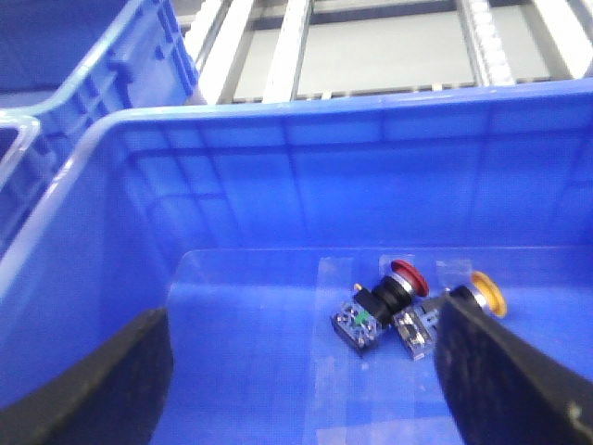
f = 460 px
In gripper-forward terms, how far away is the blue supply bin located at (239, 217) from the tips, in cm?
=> approximately 28 cm
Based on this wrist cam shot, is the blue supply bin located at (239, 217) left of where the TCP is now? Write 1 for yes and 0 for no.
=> 1
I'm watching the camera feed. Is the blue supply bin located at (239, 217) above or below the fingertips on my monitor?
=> above
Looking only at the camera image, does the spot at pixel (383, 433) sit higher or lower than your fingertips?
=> lower
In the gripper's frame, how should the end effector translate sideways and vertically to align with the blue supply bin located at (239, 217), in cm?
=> left 5 cm and down 8 cm
